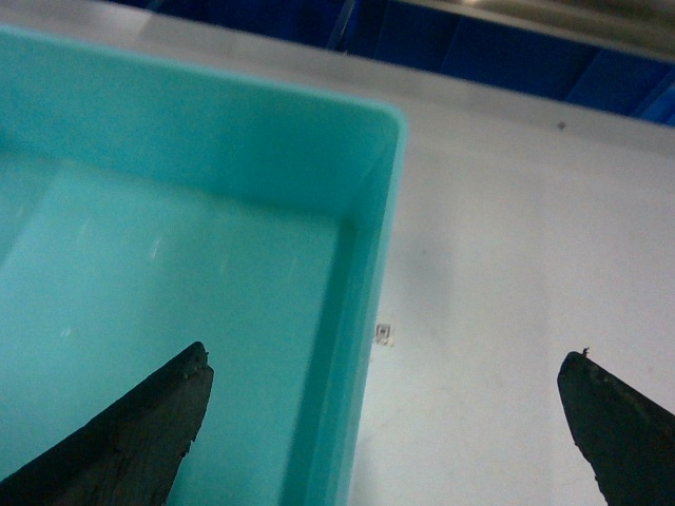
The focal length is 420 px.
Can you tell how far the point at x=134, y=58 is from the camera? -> 18.9 centimeters
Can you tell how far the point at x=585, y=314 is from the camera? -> 26.3 centimeters
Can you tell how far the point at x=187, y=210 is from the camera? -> 26.6 centimeters
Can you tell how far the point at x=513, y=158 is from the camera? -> 31.3 centimeters
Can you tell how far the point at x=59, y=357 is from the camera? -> 22.6 centimeters
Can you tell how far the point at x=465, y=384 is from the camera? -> 23.6 centimeters
